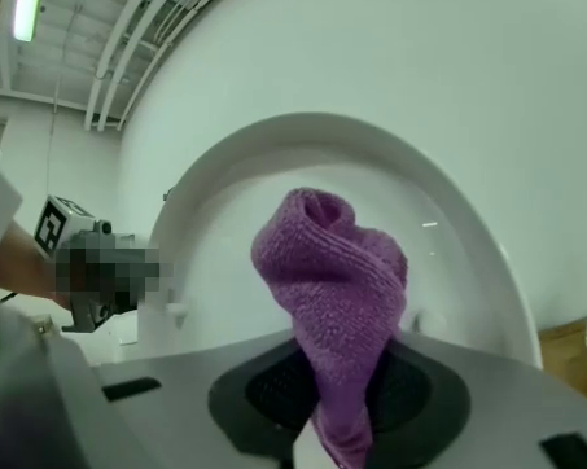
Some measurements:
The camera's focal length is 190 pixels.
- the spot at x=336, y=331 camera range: 7.7 centimeters
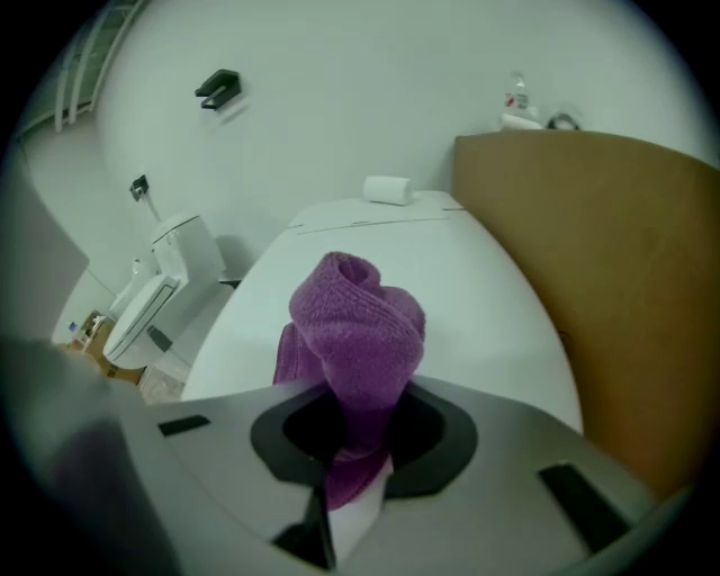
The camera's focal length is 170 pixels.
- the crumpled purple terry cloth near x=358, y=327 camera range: 6.6 centimeters
